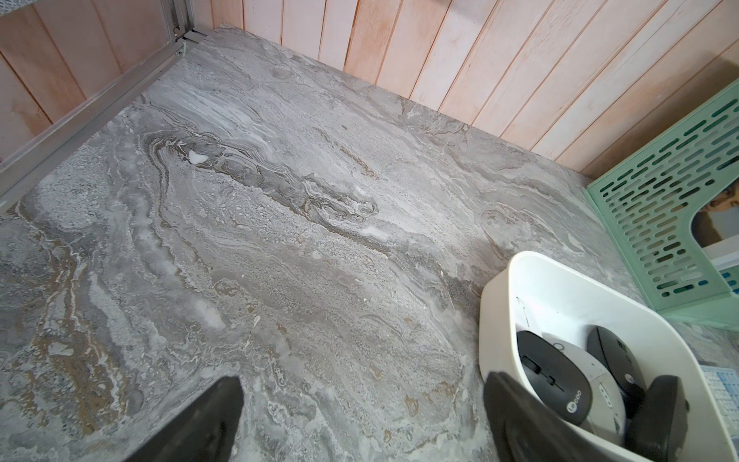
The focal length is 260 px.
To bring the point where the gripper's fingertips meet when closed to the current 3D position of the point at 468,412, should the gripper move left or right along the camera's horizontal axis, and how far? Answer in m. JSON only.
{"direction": "right", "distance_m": 0.100}

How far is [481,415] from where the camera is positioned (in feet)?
0.810

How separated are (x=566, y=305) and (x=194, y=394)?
0.399 metres

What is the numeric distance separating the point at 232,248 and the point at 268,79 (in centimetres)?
28.7

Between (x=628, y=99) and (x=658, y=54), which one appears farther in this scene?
(x=628, y=99)

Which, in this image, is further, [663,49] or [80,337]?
[663,49]

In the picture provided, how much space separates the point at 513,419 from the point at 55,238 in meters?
0.339

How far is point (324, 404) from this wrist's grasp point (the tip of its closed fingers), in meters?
0.147

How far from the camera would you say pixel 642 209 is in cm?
43.7

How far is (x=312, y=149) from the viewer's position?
35.8 cm

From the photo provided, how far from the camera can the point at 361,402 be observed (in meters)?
0.223

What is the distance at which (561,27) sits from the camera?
1.315 feet

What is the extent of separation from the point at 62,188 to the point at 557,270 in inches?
19.95

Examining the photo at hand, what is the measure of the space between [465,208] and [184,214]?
35.9 centimetres

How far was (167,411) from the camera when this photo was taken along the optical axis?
0.185 metres

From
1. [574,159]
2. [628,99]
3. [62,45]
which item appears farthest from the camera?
[574,159]

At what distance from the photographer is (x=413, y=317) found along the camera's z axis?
27.8 cm

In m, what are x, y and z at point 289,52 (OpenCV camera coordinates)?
(-0.132, -0.306, 0.462)

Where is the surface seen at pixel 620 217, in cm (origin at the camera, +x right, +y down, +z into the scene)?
(46.2, -3.1, 46.4)

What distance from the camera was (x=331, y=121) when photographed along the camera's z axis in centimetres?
39.9

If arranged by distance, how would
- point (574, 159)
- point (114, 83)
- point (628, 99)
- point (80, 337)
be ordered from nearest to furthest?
point (80, 337) < point (114, 83) < point (628, 99) < point (574, 159)

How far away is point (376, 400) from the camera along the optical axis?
0.745ft

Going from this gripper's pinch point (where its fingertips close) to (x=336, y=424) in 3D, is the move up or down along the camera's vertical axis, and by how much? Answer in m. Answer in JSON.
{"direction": "down", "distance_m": 0.093}

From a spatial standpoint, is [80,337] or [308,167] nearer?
[80,337]

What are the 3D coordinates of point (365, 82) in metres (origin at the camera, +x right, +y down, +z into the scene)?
(0.004, -0.271, 0.487)

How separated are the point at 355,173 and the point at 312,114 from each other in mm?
120

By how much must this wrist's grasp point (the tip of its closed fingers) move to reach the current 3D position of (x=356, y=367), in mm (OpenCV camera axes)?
(-6, 61, 141)
